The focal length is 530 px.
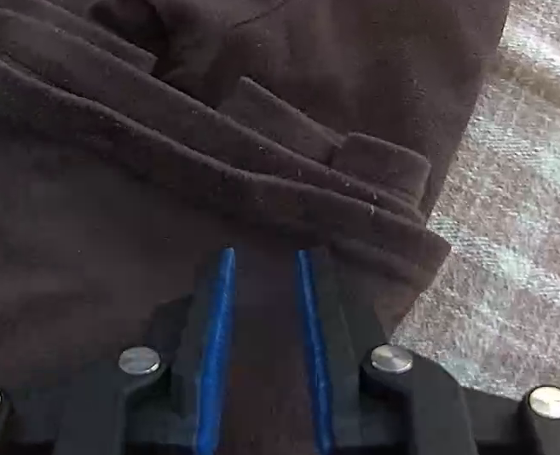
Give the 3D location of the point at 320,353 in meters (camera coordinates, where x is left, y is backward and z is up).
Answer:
(-0.007, -0.087, -0.021)

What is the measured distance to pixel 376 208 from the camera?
13.2 cm

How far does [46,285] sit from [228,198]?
0.193 feet

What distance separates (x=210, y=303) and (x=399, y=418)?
0.134 feet

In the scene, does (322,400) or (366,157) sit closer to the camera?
(322,400)

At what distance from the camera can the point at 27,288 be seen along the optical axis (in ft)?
0.457

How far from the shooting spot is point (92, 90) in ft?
0.465

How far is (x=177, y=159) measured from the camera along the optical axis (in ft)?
0.457

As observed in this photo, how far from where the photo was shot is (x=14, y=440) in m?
0.067

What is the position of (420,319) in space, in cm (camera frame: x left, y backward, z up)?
(-4.5, -16.5, -3.1)

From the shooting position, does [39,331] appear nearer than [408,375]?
No

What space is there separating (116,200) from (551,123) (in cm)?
15.1

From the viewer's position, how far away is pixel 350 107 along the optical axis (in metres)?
0.152

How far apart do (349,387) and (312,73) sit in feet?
0.333

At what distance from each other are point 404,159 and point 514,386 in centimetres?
8.6

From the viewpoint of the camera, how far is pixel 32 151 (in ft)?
0.486

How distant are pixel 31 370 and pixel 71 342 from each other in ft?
0.052

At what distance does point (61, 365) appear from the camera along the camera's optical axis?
5.33 inches

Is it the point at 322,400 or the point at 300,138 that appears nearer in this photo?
the point at 322,400

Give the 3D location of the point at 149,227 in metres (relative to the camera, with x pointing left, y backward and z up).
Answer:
(0.036, -0.144, 0.000)

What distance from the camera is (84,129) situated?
0.470 ft
